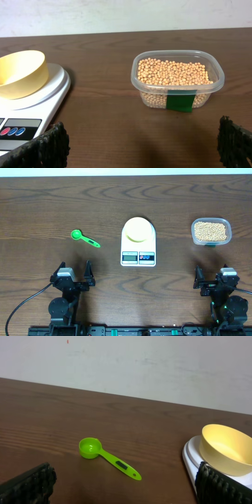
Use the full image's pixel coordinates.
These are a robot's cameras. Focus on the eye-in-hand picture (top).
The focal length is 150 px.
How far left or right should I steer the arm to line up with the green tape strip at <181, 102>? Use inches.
Maybe 2.9 inches to the right.
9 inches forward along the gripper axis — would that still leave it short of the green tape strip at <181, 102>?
no
